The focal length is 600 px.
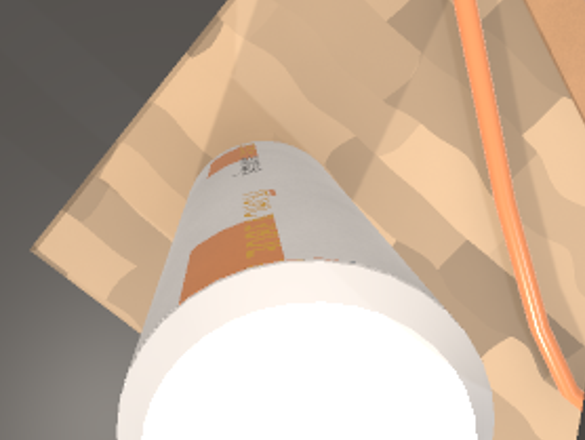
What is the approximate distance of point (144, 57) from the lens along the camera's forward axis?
0.783 m

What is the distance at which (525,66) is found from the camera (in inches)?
8.09

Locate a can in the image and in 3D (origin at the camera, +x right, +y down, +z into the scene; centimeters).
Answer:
(297,386), at (0.0, 2.2, 7.7)

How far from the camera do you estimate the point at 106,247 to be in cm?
20.6

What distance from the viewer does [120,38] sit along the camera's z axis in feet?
2.539

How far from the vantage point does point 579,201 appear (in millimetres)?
219
